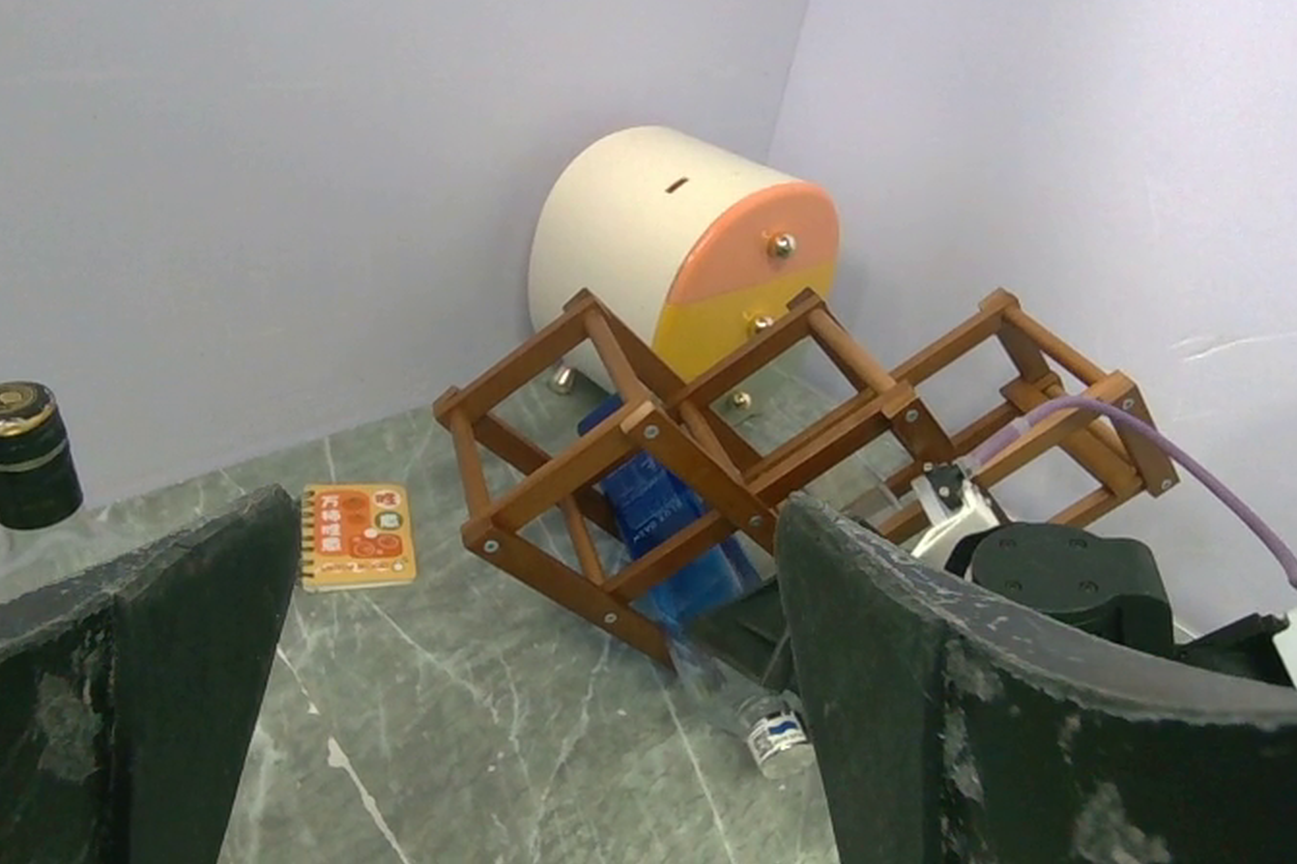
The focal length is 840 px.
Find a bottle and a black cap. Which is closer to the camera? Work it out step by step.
Bottle: at (55, 540), depth ≈ 30.8 cm
Black cap: at (8, 414), depth ≈ 28.0 cm
Compare the depths: 28.0 < 30.8
Answer: black cap
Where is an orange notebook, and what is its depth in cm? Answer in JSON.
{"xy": [356, 515], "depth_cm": 64.4}
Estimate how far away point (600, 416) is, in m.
0.64
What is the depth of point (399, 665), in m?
0.55
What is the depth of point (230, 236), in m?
0.59
